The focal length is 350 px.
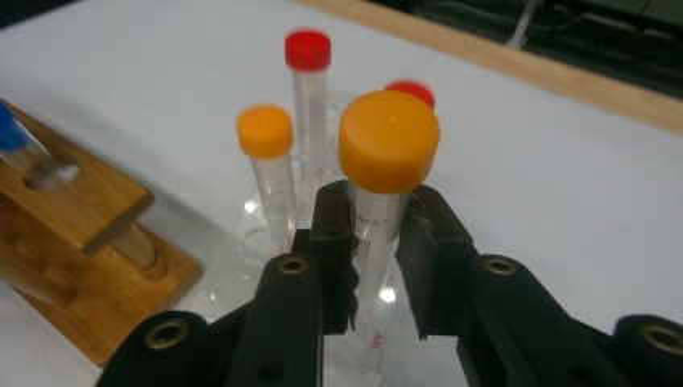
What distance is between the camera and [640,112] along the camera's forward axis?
35.7 centimetres

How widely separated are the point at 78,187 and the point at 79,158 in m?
0.019

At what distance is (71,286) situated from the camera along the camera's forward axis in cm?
19.8

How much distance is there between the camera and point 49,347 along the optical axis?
192 mm

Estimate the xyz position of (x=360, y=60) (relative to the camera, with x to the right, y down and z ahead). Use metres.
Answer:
(0.021, -0.142, 0.375)

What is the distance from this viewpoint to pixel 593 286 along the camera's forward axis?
0.724ft

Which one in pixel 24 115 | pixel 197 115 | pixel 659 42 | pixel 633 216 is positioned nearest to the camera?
pixel 24 115

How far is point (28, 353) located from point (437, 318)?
229mm

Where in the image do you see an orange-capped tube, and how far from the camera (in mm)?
(389, 141), 56 mm

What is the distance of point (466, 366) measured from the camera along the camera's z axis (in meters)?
0.073

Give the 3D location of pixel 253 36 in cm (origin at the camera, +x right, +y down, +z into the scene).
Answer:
(-10.0, -18.0, 40.1)

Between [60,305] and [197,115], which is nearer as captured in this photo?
[60,305]

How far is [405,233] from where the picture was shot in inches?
3.59

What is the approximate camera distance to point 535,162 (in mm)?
289

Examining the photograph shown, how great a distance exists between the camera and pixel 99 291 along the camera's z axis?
0.645 ft

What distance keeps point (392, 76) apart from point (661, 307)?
0.277m

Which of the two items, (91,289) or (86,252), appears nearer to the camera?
(86,252)

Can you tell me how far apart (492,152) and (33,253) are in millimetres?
332
